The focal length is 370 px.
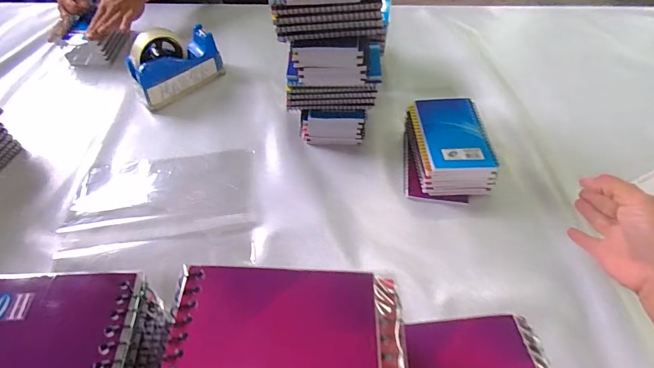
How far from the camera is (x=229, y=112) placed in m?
0.626

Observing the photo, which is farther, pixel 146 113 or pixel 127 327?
pixel 146 113

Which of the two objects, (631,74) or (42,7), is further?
(42,7)

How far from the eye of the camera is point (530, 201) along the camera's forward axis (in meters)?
0.516

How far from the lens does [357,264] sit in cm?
45.6

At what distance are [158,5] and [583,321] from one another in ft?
2.888

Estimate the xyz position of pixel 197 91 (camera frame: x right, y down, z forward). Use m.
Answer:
(-0.241, -0.170, 0.656)

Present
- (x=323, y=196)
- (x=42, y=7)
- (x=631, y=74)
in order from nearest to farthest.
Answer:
(x=323, y=196)
(x=631, y=74)
(x=42, y=7)

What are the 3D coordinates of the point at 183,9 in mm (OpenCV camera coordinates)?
(-327, -395, 799)

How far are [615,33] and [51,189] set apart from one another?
103.9cm

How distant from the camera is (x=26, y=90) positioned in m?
0.575

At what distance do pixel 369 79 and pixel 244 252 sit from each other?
28.0cm

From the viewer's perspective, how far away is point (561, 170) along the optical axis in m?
0.545

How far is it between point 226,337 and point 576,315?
430mm

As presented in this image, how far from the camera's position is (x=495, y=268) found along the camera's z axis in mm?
475

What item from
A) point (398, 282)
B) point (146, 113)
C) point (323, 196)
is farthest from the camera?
point (146, 113)

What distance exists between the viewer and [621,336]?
42.0cm

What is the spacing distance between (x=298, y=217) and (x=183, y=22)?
23.38 inches

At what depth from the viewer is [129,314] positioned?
0.147m

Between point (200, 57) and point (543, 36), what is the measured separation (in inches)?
26.17

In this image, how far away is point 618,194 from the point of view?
355 millimetres

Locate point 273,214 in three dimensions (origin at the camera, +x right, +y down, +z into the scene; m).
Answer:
(-0.074, 0.041, 0.497)

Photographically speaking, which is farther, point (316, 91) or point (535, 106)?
point (535, 106)
